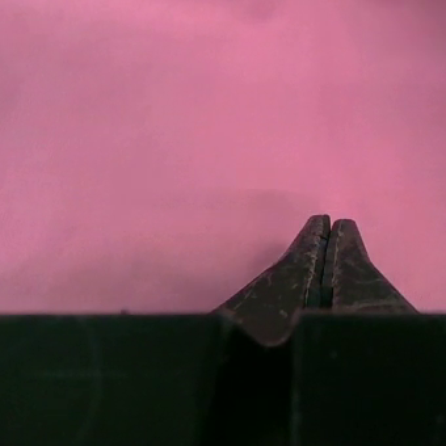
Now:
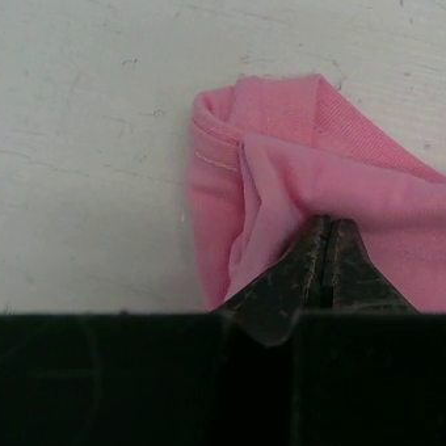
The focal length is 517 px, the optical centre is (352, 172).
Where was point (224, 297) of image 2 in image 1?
on the gripper
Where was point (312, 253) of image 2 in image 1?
on the gripper
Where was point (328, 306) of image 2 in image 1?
on the gripper
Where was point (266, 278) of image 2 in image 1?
on the gripper
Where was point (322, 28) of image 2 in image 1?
out of view
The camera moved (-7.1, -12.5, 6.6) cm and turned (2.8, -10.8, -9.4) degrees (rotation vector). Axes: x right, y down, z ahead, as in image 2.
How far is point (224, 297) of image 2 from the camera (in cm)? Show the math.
Match in image 1: it moves with the camera, so can't triangulate
Depth by eye ≈ 14.9 cm
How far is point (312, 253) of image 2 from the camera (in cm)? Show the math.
Match in image 1: it moves with the camera, so can't triangulate
Depth by eye ≈ 11.2 cm
